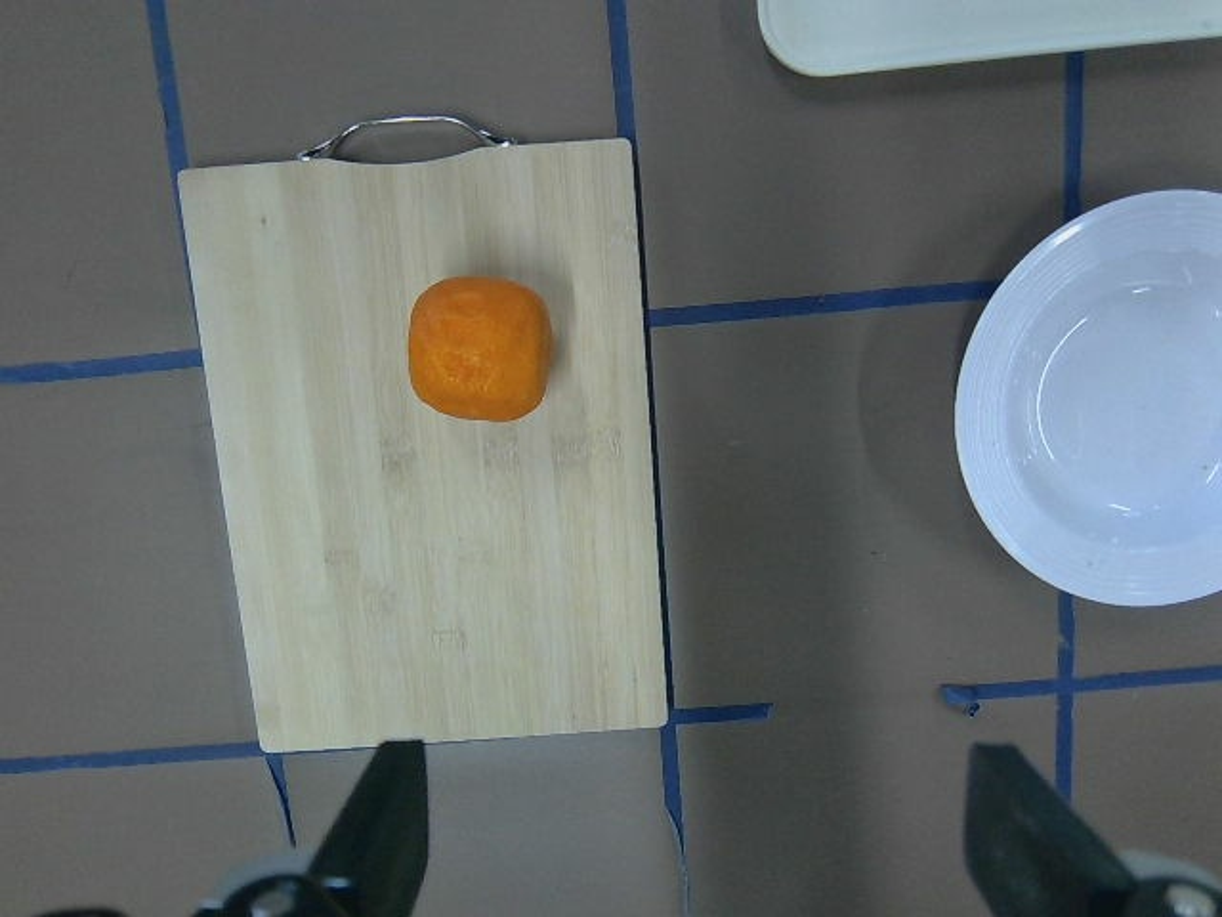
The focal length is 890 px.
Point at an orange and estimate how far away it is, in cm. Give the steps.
Position in the image: (478, 348)
Opposite edges: (407, 348), (552, 348)
Apparent size = 552 - 407 = 145 px
Real size: about 7.0 cm
Depth = focal length * real size / apparent size = 890 * 7.0 / 145 = 43.0 cm
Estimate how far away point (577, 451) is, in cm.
49.9
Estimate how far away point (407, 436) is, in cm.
49.7
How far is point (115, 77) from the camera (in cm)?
47.0
